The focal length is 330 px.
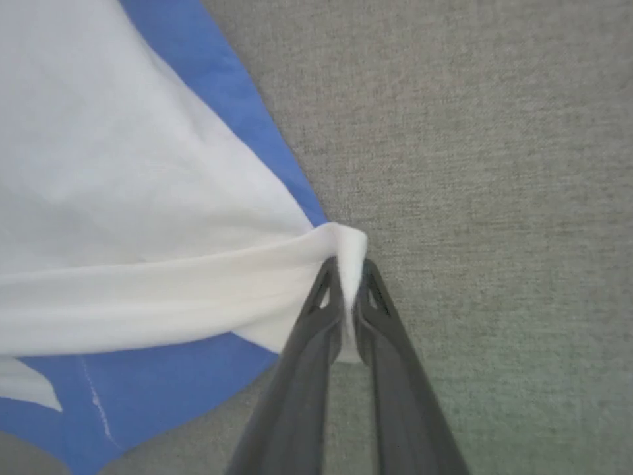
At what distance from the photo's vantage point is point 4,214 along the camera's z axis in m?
0.150

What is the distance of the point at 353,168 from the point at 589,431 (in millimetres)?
96

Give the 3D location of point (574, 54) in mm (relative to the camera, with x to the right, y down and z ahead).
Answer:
(74, -53, 87)

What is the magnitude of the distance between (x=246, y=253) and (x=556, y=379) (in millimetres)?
99

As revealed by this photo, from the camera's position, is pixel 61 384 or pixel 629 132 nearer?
pixel 629 132

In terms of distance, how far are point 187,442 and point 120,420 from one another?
1.27 inches

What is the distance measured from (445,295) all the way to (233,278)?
0.236 feet

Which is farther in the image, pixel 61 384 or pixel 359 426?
pixel 61 384

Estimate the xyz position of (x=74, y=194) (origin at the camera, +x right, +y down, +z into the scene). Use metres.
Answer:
(-0.098, -0.017, 0.137)

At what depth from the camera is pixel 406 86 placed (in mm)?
101

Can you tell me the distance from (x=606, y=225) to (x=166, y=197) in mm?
140

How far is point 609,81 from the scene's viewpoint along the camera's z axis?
0.083 meters

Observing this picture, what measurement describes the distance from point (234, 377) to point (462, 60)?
13.2cm

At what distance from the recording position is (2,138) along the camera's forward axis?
15.1cm

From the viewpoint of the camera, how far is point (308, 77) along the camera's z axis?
113 mm

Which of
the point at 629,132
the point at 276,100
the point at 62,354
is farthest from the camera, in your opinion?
the point at 62,354

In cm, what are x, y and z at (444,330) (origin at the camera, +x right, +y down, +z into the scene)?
(3.7, 2.7, 9.1)

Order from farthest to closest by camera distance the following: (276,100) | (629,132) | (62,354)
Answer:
(62,354)
(276,100)
(629,132)

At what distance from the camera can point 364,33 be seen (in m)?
0.108

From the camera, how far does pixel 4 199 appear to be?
0.493 feet

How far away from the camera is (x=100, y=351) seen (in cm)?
13.5

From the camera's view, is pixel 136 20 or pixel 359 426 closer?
pixel 359 426

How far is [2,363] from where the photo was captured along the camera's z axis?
147 mm
